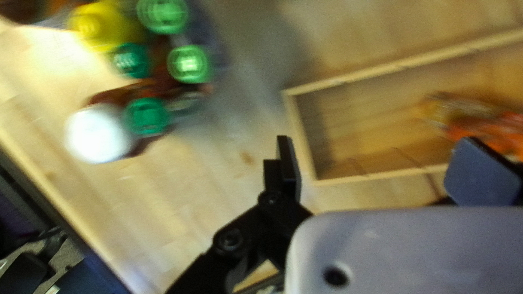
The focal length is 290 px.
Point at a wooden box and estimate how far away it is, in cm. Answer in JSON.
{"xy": [364, 140], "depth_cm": 39.3}
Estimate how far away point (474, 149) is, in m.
0.137
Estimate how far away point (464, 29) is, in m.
0.356
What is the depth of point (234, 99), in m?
0.391
